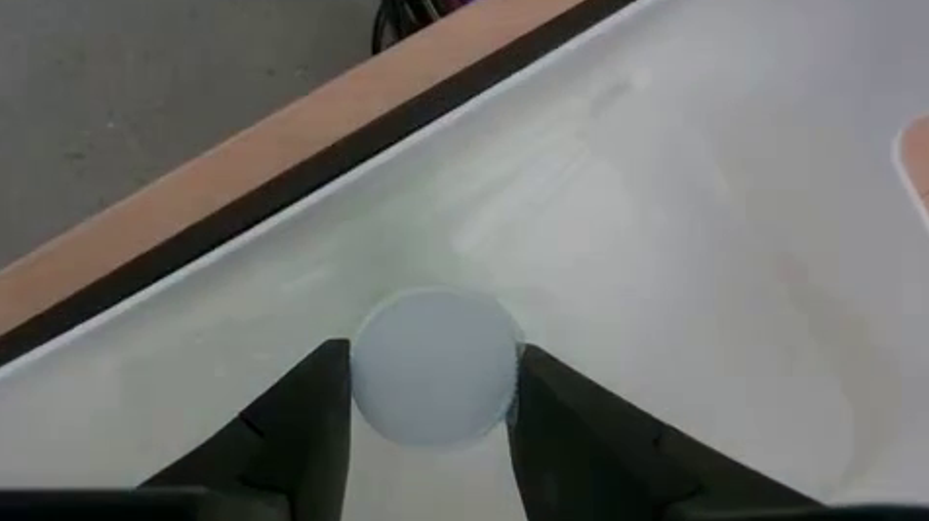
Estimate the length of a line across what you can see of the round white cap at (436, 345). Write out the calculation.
Physical span ≈ 2.5 cm
Edges: (436, 285), (436, 447)
Span in the image = 447 − 285 = 162 px
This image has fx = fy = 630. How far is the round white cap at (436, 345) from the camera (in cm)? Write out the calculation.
Depth = focal length × physical span ÷ span in the image = 630 × 2.5 ÷ 162 = 9.7 cm
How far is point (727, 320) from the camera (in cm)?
17.0
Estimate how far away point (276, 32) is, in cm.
70.1
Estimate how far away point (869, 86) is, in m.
0.118
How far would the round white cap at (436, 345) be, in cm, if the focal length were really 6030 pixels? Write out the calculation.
Depth = focal length × physical span ÷ span in the image = 6030 × 2.5 ÷ 162 = 93.1 cm
